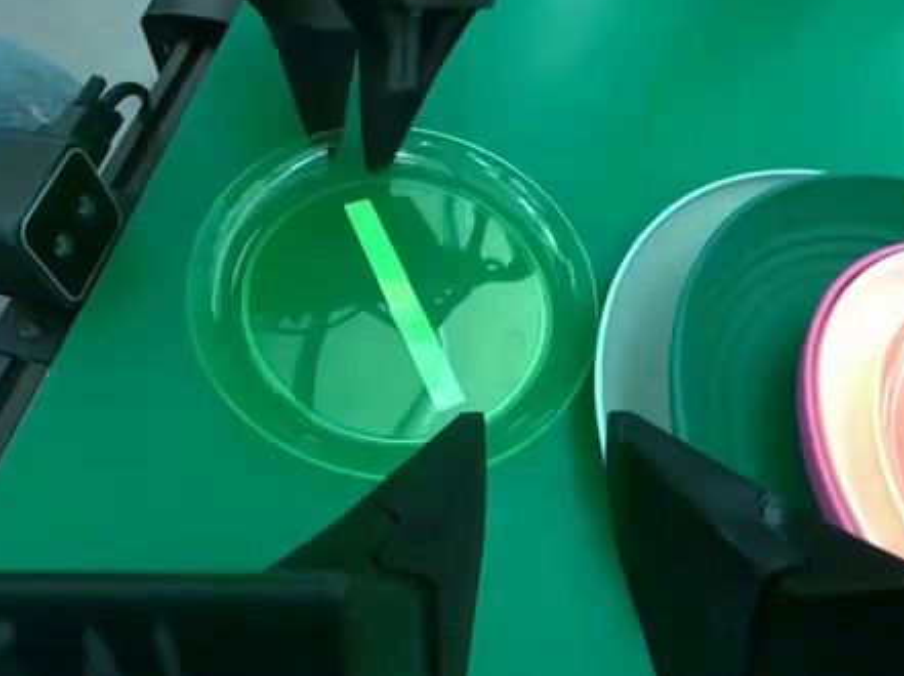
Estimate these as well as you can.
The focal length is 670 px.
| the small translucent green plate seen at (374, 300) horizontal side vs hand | left |
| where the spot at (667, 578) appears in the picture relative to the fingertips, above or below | below |
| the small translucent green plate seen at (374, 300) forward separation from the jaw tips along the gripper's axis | 162 mm |
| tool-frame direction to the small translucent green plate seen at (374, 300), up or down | down |
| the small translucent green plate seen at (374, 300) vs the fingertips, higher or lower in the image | higher |
